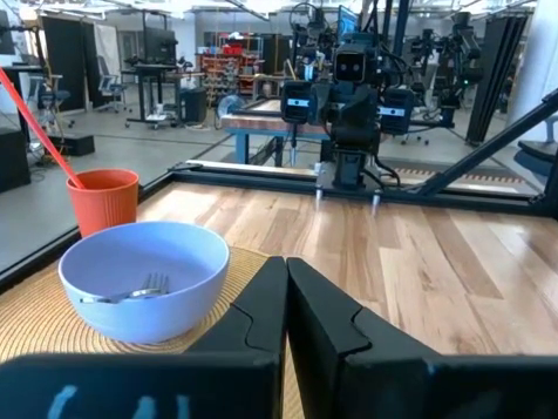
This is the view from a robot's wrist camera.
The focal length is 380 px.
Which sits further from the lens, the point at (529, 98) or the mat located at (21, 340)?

the point at (529, 98)

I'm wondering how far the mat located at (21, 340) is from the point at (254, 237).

13 inches

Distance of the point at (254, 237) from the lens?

23 inches

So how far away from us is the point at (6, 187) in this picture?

129 inches

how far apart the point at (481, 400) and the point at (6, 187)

161 inches

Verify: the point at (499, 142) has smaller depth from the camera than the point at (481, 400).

no

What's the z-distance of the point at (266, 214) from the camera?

27 inches

